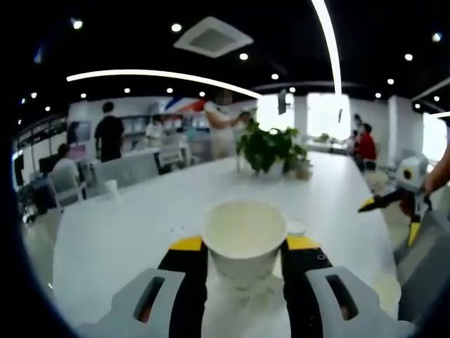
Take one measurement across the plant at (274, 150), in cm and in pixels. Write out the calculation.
Real span ≈ 40.0 cm
Edge pixels: (237, 142), (305, 157)
Apparent span = √((305 - 237)² + (157 - 142)²) = 70 px
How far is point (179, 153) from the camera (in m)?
3.054
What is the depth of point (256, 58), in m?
3.183
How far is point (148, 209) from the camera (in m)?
0.519
